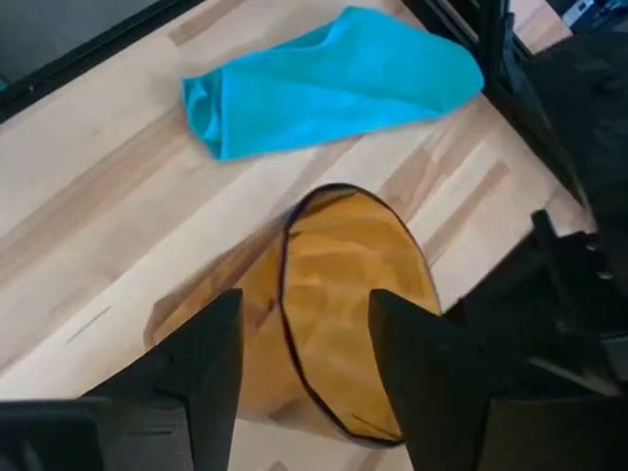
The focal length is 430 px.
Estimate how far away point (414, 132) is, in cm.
42.4
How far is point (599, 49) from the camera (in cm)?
8.9
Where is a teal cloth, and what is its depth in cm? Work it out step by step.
Location: (366, 76)
Endpoints: (319, 28), (343, 137)
Apparent span = √((343 − 319)² + (137 − 28)²) = 112 px
True span ≈ 10.5 cm
Depth = focal length × true span / apparent span = 430 × 10.5 / 112 = 40.3 cm
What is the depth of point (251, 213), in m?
0.354
